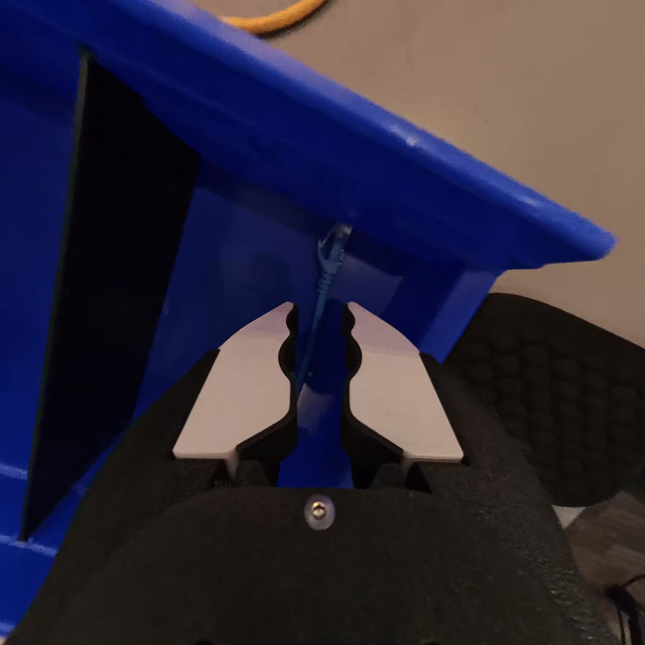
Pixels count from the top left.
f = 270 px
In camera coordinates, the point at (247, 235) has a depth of 156 mm.
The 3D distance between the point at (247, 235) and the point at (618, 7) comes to 206 mm.
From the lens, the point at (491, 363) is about 161 mm away.
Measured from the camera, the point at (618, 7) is 125 mm away.
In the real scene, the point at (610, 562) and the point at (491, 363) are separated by 2059 mm, point to point.
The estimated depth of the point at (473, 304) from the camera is 119 mm.
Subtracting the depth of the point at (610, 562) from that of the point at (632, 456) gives -1124 mm.
